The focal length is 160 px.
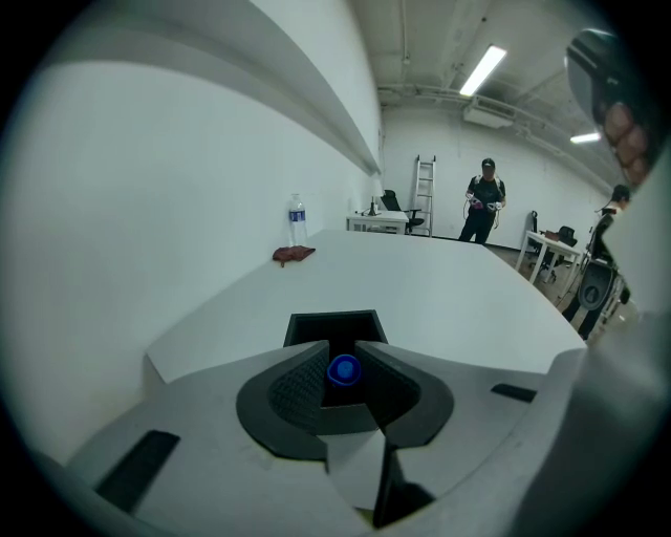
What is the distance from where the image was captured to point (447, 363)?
67mm

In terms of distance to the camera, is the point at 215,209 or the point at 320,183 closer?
the point at 215,209

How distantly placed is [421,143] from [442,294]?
3.87m

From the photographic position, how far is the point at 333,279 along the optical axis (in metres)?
0.43

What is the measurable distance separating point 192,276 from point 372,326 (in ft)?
1.29

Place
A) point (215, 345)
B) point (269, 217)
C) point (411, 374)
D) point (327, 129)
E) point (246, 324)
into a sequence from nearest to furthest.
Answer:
1. point (411, 374)
2. point (215, 345)
3. point (246, 324)
4. point (269, 217)
5. point (327, 129)

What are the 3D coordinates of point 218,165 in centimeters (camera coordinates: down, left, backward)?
(-24.7, 28.6, -28.9)

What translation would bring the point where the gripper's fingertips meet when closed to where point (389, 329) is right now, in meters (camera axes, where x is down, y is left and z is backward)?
(0.059, -0.086, -0.154)

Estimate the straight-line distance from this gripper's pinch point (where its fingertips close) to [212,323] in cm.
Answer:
31.8

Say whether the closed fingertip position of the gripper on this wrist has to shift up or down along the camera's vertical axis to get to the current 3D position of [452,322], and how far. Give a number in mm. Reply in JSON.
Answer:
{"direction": "down", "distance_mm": 56}

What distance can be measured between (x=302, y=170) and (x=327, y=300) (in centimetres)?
61.3

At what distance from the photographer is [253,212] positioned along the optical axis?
44.1cm

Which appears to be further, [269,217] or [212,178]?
[269,217]

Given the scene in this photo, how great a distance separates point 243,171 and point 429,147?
3913mm

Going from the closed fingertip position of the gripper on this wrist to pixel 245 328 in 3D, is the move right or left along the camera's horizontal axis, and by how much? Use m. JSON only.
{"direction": "left", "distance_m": 0.182}

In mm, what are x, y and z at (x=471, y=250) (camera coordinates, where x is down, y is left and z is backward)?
(-85, -662, -640)

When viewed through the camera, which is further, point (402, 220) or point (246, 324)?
point (402, 220)

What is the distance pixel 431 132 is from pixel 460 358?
4192 millimetres

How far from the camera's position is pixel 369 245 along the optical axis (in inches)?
26.95

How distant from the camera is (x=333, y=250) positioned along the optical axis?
0.64 meters

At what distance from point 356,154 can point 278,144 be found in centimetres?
136.1

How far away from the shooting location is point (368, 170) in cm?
224.6

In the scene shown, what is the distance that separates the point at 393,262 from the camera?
518 mm

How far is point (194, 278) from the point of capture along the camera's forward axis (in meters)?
0.29

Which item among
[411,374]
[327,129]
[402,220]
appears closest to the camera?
[411,374]

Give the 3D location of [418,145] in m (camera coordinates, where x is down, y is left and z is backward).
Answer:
(-2.614, -1.751, -2.660)

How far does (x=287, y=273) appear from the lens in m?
0.47
